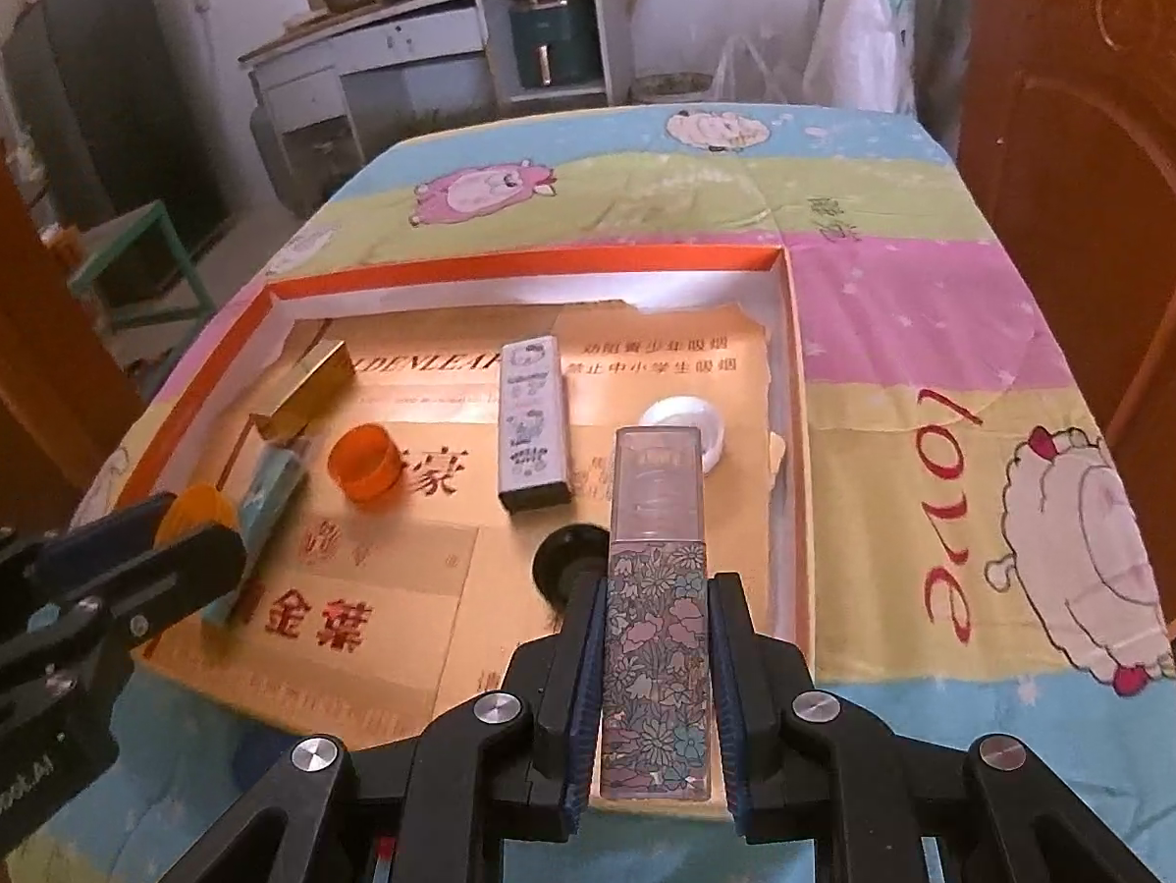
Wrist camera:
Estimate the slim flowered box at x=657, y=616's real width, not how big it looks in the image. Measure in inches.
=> 0.7 inches
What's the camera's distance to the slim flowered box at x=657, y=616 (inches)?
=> 4.4 inches
